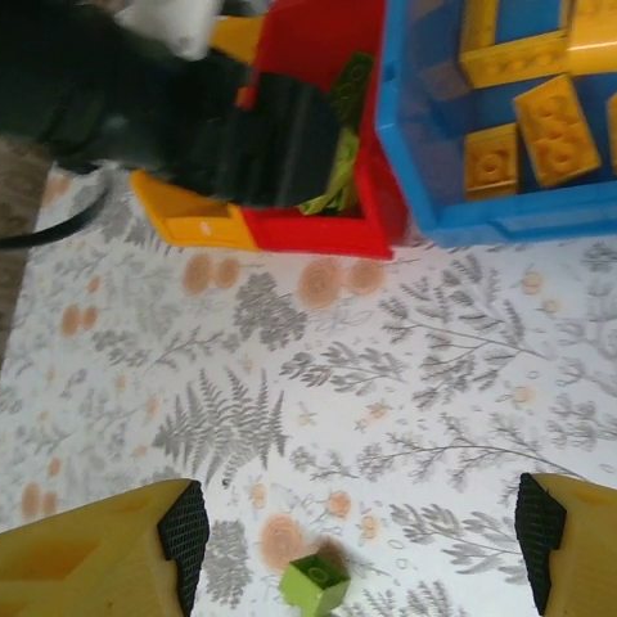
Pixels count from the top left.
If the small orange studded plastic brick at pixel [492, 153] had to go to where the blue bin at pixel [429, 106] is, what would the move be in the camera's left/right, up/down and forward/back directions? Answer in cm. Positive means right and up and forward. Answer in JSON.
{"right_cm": -4.3, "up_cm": 1.8, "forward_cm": -2.9}
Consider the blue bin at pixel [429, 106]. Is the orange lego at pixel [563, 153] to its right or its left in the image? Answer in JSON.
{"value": "right"}
